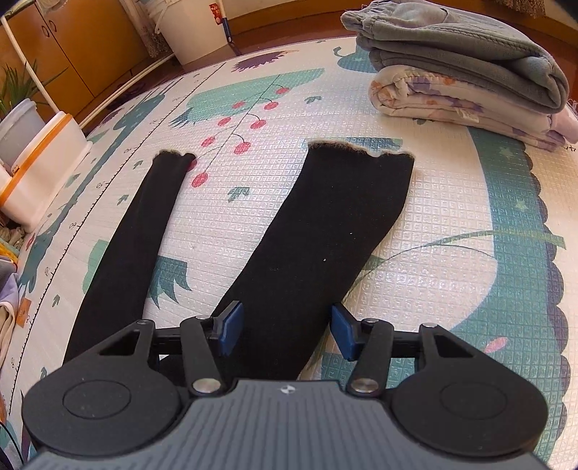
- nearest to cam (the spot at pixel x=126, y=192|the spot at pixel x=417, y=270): the spot at pixel x=417, y=270
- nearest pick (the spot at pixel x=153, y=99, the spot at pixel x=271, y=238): the spot at pixel x=271, y=238
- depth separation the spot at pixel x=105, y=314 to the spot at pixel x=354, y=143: 5.5 cm
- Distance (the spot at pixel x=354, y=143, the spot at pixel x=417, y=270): 15.6 cm
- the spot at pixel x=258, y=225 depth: 24.0 cm
